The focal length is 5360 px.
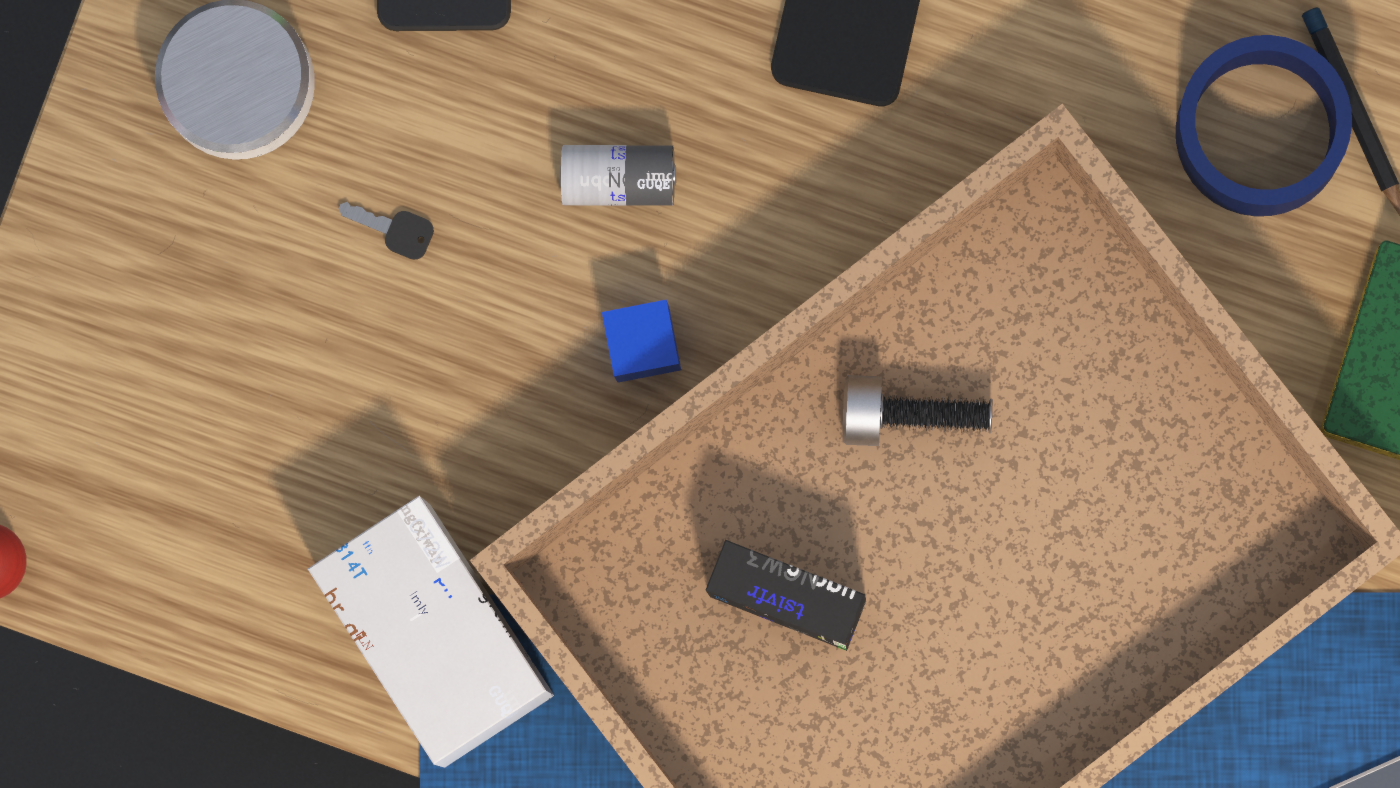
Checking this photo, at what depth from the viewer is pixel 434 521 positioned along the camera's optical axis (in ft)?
9.405

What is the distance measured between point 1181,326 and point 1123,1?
183mm

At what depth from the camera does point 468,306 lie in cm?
294.9

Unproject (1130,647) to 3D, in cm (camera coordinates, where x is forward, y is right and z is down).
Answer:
(291.1, 23.4, 13.8)

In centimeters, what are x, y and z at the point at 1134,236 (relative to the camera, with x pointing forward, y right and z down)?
(286.8, 23.3, -8.4)

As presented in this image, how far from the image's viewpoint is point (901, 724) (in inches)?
114.65

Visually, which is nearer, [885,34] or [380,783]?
[885,34]

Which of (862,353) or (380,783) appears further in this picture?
(380,783)

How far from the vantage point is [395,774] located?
11.680ft

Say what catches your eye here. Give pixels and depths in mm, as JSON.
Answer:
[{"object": "battery", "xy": [618, 175], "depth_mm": 2919}]

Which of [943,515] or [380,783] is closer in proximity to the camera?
[943,515]

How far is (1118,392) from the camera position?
2.924m

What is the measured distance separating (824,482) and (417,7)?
34.6cm

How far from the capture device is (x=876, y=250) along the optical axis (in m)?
2.865

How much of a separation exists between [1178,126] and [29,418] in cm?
65.0

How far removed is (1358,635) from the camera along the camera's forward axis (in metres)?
2.910

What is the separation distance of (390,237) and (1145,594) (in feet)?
1.502

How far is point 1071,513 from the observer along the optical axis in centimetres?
291.9
